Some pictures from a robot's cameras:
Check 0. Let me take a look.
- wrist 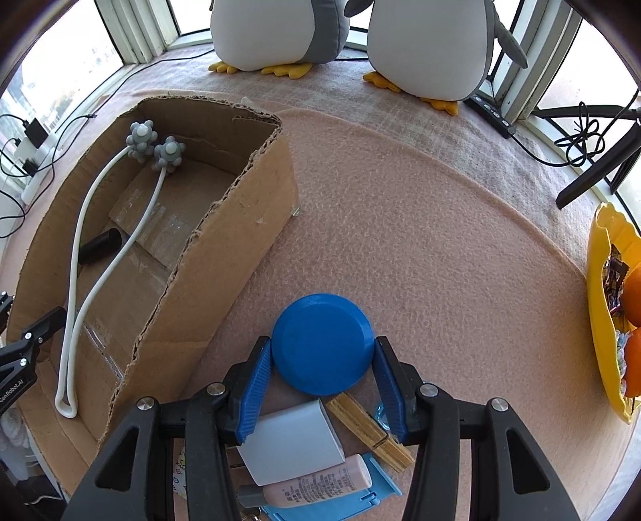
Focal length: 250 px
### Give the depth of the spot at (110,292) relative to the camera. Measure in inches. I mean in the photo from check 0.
5.2

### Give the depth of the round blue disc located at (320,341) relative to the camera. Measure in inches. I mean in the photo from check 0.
4.4

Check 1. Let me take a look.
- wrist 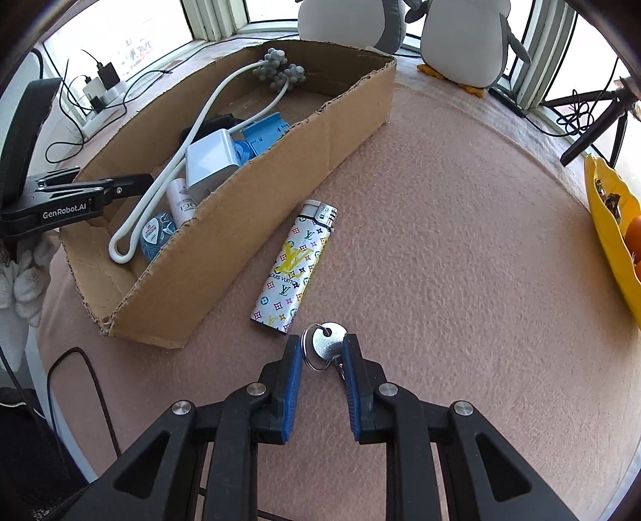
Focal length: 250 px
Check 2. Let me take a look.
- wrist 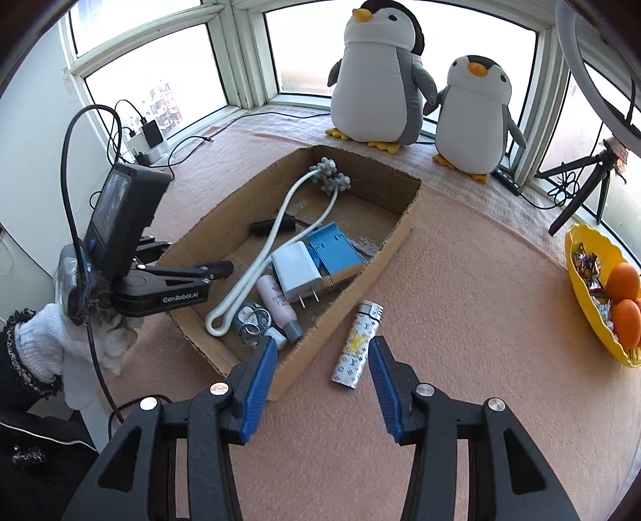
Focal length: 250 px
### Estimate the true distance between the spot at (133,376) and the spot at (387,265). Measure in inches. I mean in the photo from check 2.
12.5

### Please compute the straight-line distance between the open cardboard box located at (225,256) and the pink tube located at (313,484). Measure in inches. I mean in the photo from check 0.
4.4

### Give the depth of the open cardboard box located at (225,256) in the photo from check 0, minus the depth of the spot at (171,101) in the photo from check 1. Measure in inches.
-2.3

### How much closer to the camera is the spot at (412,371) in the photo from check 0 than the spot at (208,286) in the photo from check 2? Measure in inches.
4.0

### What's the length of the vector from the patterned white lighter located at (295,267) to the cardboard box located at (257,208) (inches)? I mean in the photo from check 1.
1.5

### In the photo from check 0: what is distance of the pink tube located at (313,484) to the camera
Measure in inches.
3.4

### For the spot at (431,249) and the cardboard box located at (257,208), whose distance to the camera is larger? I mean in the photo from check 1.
spot at (431,249)

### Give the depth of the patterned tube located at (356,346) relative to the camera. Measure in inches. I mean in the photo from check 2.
8.1

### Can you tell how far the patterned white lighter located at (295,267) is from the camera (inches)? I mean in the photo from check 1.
5.3

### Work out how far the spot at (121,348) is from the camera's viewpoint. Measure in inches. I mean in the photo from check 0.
4.8

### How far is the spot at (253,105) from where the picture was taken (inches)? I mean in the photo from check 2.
23.0

